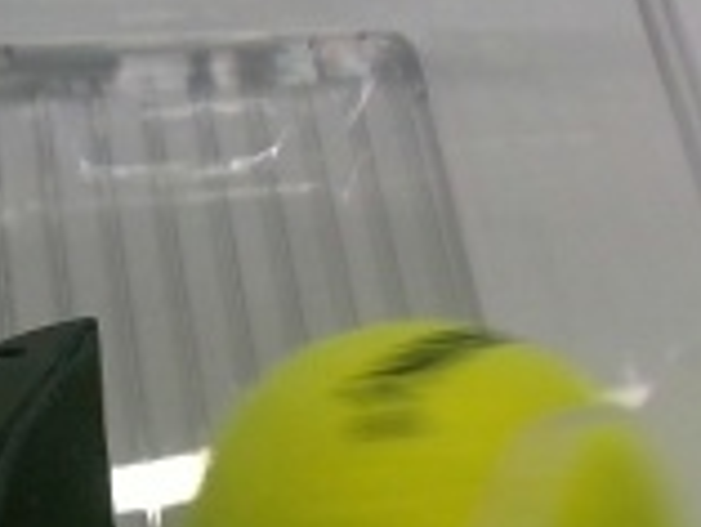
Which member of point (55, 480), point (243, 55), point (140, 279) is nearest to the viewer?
point (55, 480)

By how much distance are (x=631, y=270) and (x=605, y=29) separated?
0.061 metres

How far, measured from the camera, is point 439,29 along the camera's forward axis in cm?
22.0

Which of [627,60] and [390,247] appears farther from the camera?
[627,60]

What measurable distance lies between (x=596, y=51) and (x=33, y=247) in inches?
5.14

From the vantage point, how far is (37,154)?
190 millimetres

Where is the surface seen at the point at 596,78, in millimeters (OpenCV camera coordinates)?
(55, -41, 222)

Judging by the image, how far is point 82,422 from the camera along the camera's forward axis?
8.9cm

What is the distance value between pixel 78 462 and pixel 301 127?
0.408 feet

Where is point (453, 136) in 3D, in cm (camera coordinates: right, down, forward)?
(2.2, -2.6, 20.9)

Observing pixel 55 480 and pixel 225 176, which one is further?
pixel 225 176

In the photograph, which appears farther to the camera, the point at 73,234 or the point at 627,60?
the point at 627,60

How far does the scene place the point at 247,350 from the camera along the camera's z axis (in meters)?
0.181

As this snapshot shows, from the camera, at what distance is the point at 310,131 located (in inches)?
7.97

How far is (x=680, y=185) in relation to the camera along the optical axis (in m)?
0.214

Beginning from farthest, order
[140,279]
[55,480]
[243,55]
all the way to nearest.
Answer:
[243,55] > [140,279] > [55,480]

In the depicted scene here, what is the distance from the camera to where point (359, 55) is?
0.697 ft

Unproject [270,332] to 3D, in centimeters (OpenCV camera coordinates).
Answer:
(-1.5, 1.3, 18.3)

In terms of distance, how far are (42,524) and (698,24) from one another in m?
0.205

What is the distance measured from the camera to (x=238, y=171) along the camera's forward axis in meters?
0.196

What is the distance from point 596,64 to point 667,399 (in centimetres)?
7.9

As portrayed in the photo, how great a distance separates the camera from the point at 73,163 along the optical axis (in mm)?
191

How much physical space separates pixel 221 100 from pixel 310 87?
19mm
